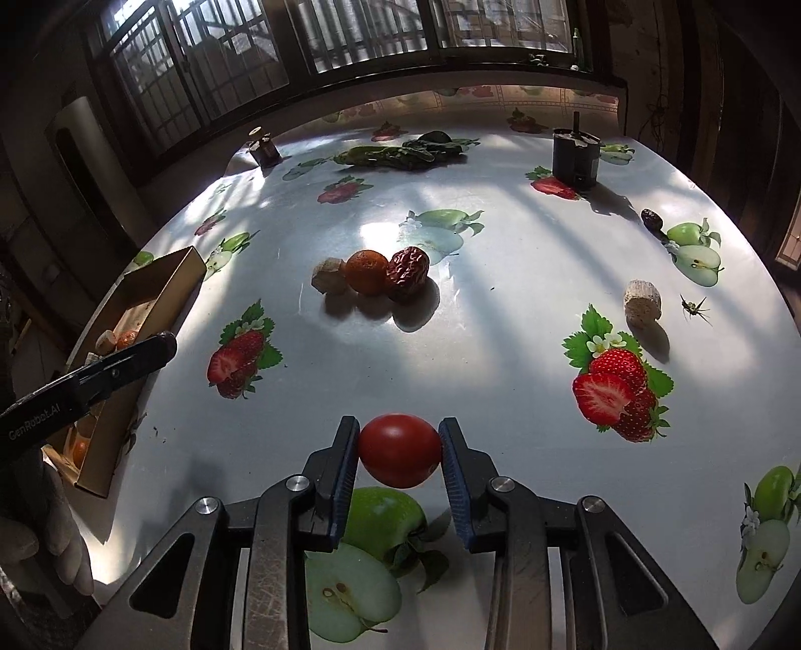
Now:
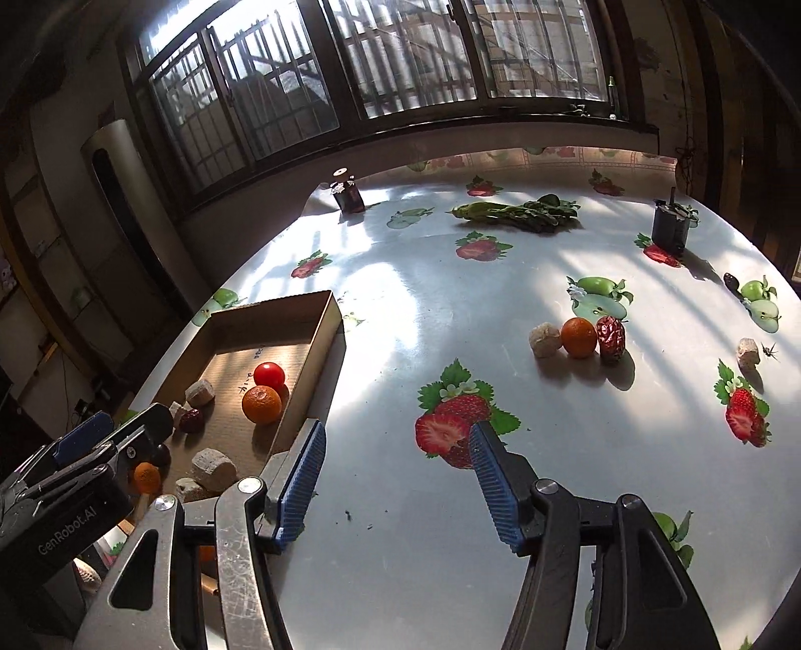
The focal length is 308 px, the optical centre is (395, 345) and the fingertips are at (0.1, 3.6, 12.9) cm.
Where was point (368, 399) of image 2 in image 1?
[193, 337]
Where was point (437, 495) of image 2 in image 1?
[204, 417]
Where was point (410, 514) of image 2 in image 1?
[186, 431]
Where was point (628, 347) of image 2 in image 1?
[441, 282]
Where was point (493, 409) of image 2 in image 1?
[266, 345]
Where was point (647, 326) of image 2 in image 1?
[483, 260]
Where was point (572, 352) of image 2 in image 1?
[357, 288]
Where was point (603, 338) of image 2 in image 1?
[389, 271]
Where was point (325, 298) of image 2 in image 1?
[184, 254]
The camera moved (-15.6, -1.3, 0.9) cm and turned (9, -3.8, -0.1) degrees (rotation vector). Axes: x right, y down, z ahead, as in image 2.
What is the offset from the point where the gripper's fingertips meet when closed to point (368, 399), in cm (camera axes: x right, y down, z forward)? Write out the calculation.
In image 1: (193, 337)
Lens distortion: too large to triangulate
Estimated depth ≈ 25.3 cm
Right of the camera = (x − centre x) × depth ÷ focal length = (368 − 395) × 25.3 ÷ 308 = -2.2 cm
Down from the camera = (y − centre y) × depth ÷ focal length = (399 − 345) × 25.3 ÷ 308 = 4.4 cm
From the fingertips = (right, down, depth) − fingertips = (-2.2, 4.4, 25.3) − (0.1, 3.6, 12.9) = (-2.3, 0.8, 12.4) cm
Between the fingers? no
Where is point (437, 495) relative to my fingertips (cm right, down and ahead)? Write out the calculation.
In image 1: (204, 417)
Lens distortion: too large to triangulate
Estimated depth ≈ 18.1 cm
Right of the camera ≈ 2.7 cm
Down from the camera ≈ 9.7 cm
From the fingertips = (right, down, depth) − fingertips = (2.7, 9.7, 18.1) − (0.1, 3.6, 12.9) = (2.6, 6.1, 5.2) cm
Between the fingers? no
